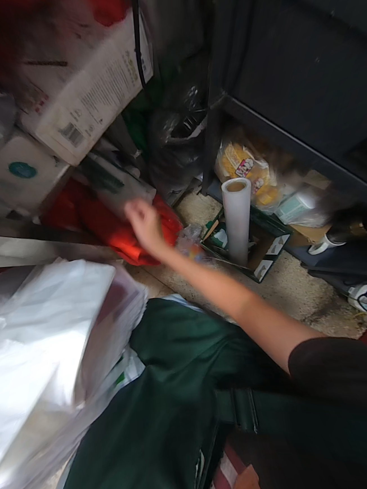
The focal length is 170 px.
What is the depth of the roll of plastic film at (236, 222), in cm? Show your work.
Endpoints: (237, 177), (237, 264)
Physical span: about 27.2 cm
Span in the image = 264 - 177 = 87 px
Distance = focal length * physical span / span in the image = 170 * 27.2 / 87 = 53.1 cm
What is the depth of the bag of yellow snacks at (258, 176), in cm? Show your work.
Endpoints: (218, 152), (282, 198)
Physical span: about 21.1 cm
Span in the image = sqrt((282 - 218)^2 + (198 - 152)^2) = 79 px
Distance = focal length * physical span / span in the image = 170 * 21.1 / 79 = 45.4 cm
